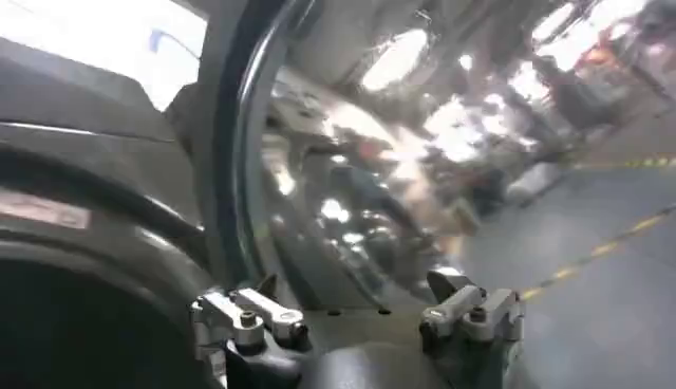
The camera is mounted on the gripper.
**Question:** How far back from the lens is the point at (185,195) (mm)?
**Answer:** 500 millimetres

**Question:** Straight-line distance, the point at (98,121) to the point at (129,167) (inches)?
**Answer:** 2.9 inches

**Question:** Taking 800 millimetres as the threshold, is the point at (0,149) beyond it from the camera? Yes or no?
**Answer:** no

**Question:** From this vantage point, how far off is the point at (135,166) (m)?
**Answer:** 0.454 metres

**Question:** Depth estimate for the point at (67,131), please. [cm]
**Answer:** 39.9 centimetres

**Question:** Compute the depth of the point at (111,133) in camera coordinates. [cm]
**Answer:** 45.5 centimetres

